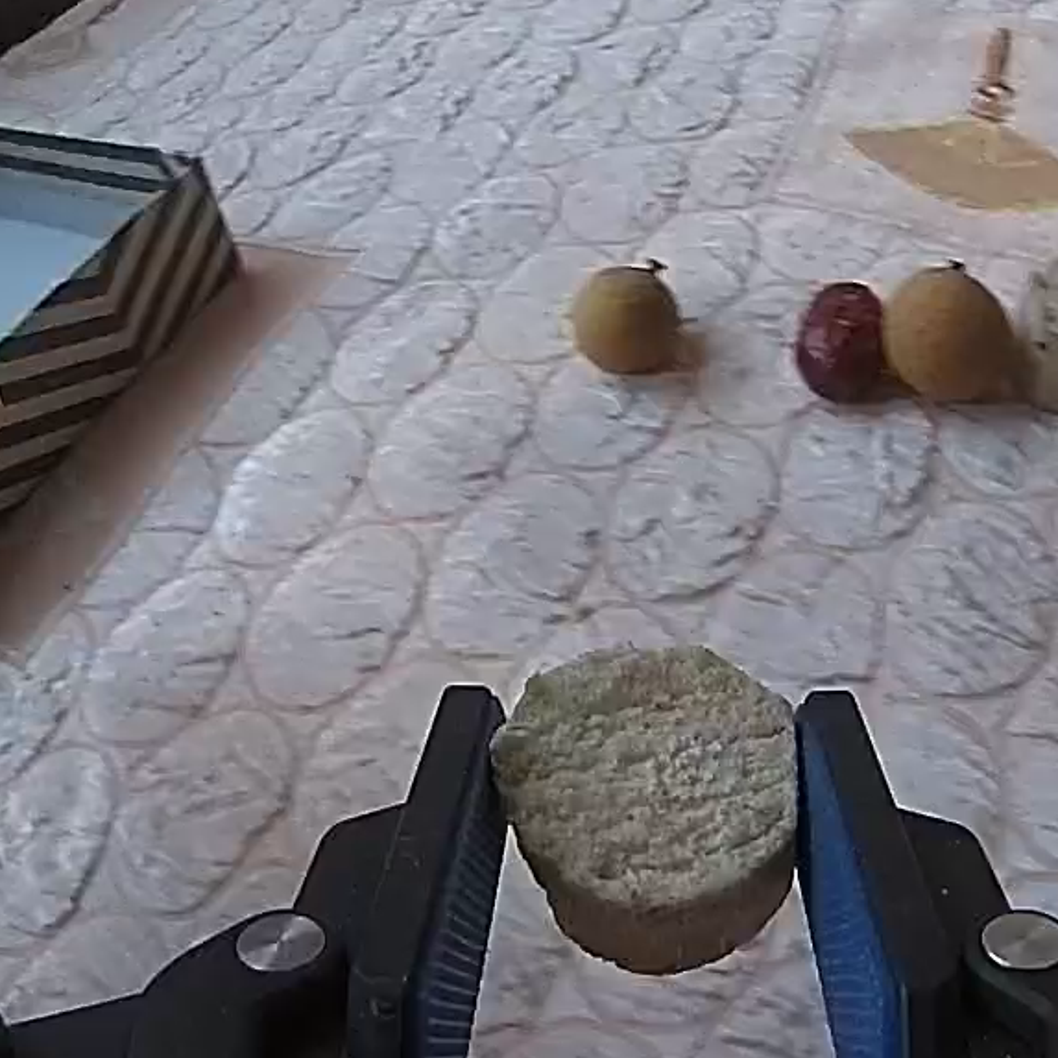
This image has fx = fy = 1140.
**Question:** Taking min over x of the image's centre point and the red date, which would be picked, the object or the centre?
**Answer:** The centre.

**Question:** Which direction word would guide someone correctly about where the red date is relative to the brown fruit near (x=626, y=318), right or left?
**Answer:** Right.

